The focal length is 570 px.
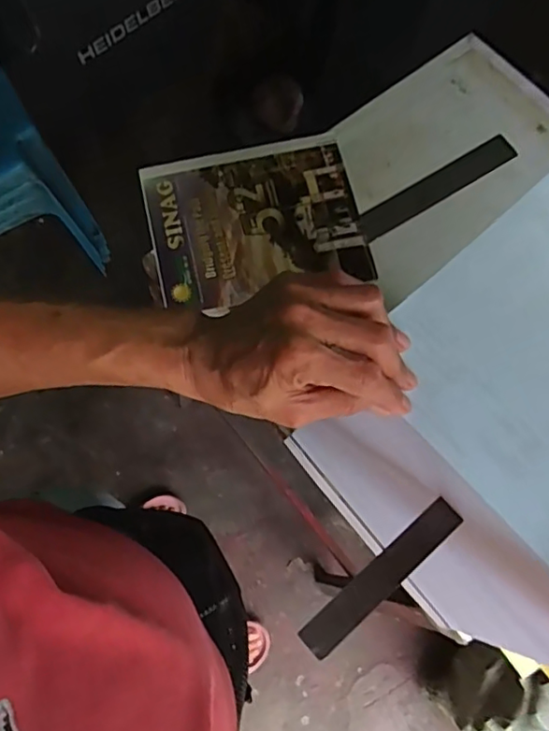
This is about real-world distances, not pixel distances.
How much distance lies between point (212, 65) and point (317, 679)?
1.716 m

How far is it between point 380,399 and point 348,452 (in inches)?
14.25

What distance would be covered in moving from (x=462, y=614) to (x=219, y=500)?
91.0cm

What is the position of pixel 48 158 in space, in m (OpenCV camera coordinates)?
(-0.464, -0.415, 1.137)

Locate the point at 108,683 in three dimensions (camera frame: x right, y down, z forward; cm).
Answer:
(-8.4, 15.9, 27.1)

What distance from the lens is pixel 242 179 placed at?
819mm

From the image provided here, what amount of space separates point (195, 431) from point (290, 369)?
3.876ft

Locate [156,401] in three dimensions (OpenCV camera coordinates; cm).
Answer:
(-32.0, 9.9, 148.7)

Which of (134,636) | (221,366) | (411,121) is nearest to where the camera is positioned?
(134,636)

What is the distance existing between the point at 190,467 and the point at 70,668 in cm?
121.7

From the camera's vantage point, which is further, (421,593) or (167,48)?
(167,48)

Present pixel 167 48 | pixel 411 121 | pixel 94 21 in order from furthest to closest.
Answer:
pixel 167 48 → pixel 94 21 → pixel 411 121

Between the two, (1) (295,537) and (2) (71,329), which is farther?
(1) (295,537)

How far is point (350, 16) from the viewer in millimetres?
1692

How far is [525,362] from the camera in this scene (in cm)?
39.2

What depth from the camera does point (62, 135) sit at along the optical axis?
1694 mm

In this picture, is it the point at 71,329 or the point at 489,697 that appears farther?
the point at 489,697

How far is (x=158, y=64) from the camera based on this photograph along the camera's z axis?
1701 mm

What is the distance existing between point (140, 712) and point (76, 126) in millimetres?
1785

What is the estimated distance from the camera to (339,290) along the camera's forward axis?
34.3 cm

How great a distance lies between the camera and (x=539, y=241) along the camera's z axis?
414 millimetres

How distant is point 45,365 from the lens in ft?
1.151

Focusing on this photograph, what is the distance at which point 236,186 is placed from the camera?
0.815 metres
